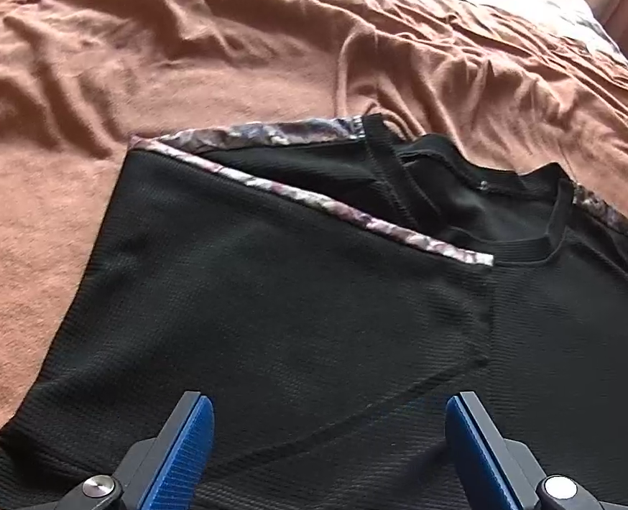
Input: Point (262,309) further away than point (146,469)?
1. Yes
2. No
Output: 1. Yes
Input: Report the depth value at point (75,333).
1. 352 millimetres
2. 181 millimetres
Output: 2. 181 millimetres
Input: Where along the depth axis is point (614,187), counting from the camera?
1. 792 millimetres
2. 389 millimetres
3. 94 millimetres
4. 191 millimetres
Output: 2. 389 millimetres
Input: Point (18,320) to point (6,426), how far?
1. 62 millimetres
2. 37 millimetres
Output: 1. 62 millimetres
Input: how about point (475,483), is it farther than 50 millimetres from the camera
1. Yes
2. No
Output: 1. Yes
